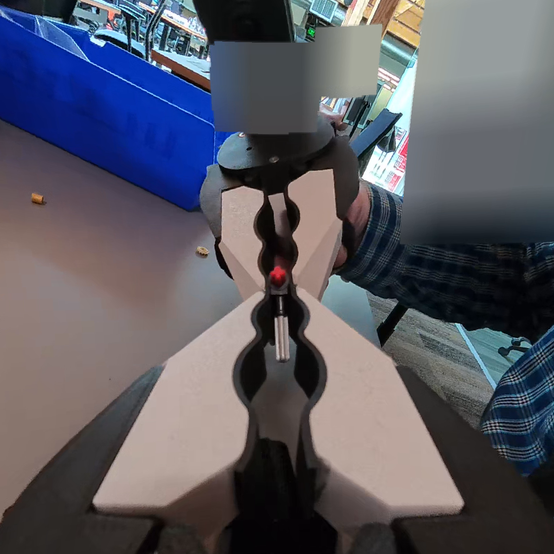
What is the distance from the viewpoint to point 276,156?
23.1 centimetres

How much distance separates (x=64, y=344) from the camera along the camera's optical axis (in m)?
0.224

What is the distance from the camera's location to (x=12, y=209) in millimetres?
325

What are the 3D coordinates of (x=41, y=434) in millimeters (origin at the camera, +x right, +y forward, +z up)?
(-113, 170, -78)

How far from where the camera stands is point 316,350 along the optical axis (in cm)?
9.8

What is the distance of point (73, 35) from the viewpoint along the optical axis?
1.930 feet

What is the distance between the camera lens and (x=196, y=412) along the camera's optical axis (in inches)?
3.05

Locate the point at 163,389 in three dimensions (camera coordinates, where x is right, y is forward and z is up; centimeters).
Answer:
(-2.7, 8.4, -2.7)

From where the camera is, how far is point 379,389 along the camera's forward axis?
83 mm

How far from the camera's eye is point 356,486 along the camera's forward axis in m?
0.061

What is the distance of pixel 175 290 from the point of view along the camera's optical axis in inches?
12.64

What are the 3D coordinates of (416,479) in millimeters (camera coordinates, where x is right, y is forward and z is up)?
(25, 62, -37)
